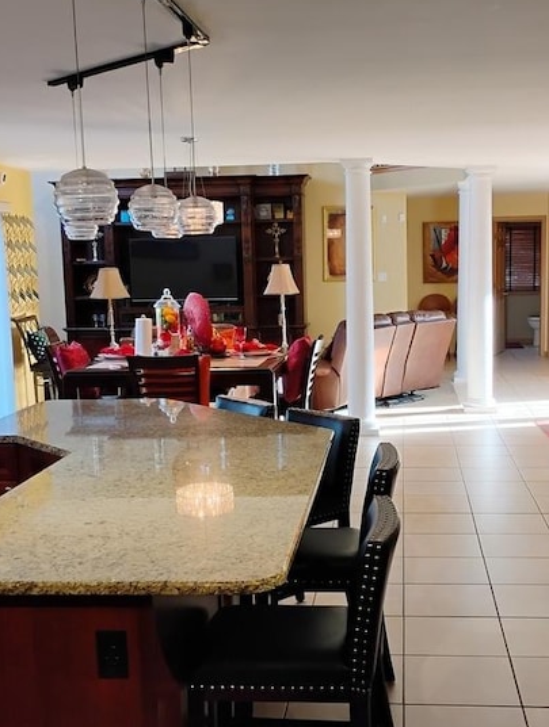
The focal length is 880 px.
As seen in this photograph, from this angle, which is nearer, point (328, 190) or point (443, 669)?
point (443, 669)

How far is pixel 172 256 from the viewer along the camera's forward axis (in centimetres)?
1082

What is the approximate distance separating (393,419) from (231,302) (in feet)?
10.1

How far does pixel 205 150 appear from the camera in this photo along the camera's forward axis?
717 cm

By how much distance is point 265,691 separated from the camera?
2.01 m

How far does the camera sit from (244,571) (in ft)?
5.84

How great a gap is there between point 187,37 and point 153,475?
164cm

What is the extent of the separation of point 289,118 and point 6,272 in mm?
3213

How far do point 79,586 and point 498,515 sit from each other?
3741 millimetres

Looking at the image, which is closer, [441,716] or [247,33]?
[441,716]

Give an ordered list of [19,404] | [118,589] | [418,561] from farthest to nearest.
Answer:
[19,404] > [418,561] > [118,589]

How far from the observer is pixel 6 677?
1.90 meters

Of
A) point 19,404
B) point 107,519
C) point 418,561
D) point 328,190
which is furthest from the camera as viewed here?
point 328,190

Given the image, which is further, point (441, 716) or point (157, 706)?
point (441, 716)

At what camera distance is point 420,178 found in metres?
10.5

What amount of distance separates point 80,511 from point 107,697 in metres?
0.57

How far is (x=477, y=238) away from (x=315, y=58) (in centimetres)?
524

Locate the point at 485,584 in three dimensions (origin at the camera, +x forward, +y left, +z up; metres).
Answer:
(4.00, -0.98, -1.03)

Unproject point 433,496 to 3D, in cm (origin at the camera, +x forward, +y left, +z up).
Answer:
(555, -101, -85)

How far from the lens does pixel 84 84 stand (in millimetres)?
4337

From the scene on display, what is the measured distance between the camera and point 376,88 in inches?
178

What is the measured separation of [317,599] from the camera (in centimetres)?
399

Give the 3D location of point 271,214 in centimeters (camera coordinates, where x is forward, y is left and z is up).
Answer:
(1069, 3, 179)
